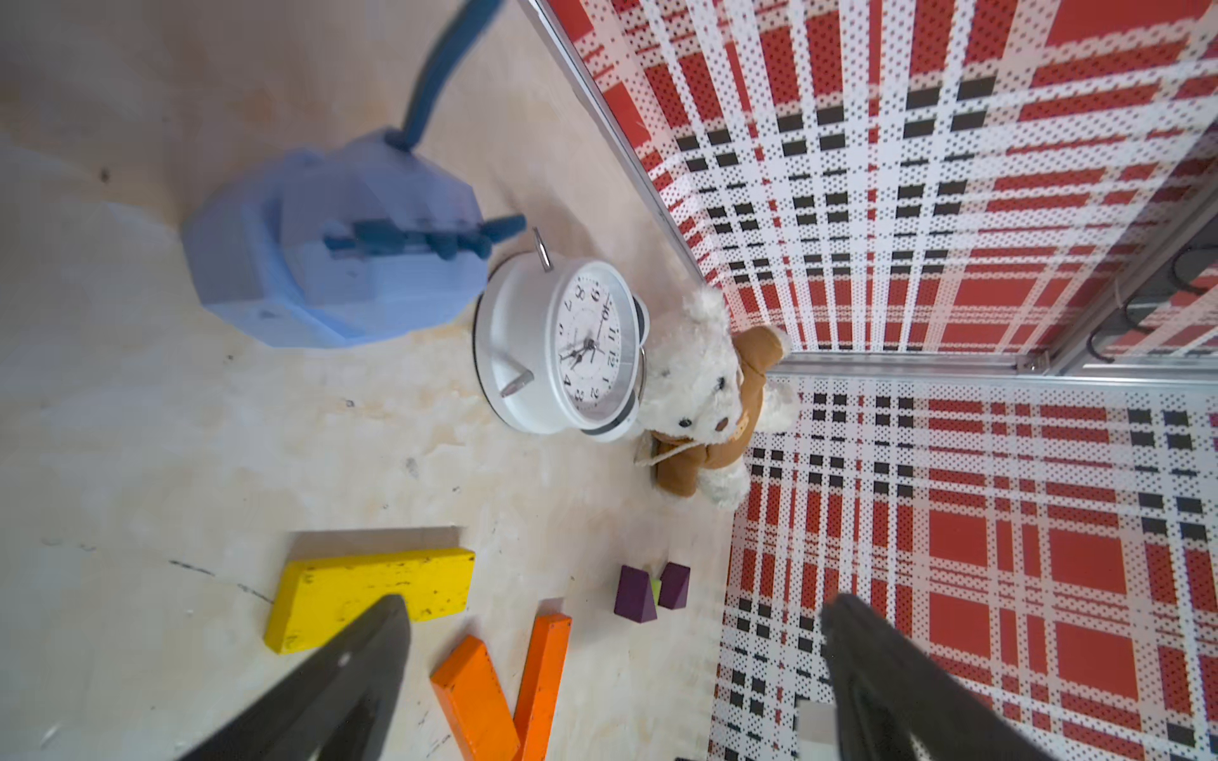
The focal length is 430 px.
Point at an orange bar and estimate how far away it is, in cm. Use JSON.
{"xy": [467, 688], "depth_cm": 24.0}
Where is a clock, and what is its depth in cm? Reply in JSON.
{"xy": [560, 318], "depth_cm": 25.1}
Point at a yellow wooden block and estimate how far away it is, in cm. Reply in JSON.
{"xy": [327, 590], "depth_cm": 17.4}
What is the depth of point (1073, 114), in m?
0.323
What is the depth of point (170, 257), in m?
0.141
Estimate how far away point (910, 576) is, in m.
0.664
